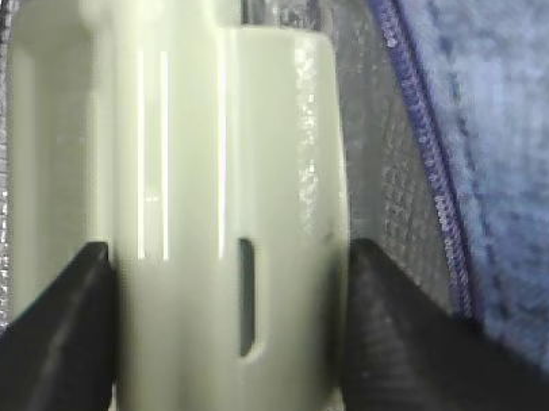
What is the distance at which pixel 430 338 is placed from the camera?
0.089 meters

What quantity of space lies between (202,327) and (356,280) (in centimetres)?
2.6

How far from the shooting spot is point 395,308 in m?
0.096

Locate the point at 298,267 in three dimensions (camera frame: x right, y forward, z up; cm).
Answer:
(0.4, 10.3, -0.9)

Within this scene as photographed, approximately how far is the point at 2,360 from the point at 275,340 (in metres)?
0.039

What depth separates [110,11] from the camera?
0.106 m

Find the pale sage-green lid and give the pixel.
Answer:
[181, 212]

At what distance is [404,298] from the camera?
100 mm

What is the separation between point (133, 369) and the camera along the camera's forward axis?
0.350 feet

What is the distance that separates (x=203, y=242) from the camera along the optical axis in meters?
0.099

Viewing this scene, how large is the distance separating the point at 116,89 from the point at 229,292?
0.037 meters

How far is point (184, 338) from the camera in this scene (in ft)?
0.334

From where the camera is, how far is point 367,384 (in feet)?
0.348

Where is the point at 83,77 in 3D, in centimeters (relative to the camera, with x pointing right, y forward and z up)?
(-3.6, 12.1, 2.4)

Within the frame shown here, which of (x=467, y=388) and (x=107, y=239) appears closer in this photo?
(x=467, y=388)

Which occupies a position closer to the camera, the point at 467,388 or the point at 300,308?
the point at 467,388
